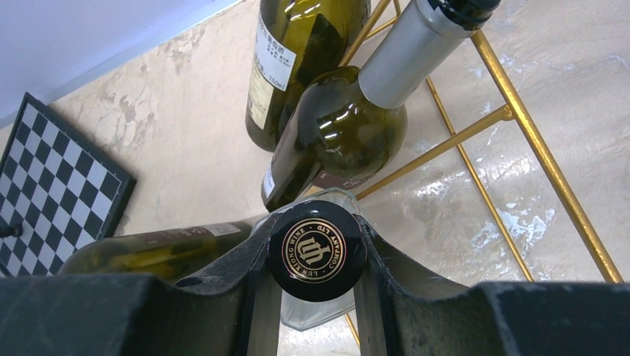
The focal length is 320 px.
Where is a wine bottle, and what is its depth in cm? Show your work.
Position in the image: (339, 144)
Opposite edges: (332, 70), (407, 120)
Size in pixels = √((407 - 332)² + (120 - 70)²) = 90 px
Real size ≈ 5.4 cm
Depth = focal length × real size / size in pixels = 320 × 5.4 / 90 = 19.2 cm
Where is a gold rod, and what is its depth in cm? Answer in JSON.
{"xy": [567, 196], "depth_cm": 12.3}
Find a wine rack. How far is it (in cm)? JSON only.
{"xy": [512, 111], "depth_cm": 13.1}
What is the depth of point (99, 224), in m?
0.497
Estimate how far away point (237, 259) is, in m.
0.093
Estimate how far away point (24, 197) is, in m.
0.571
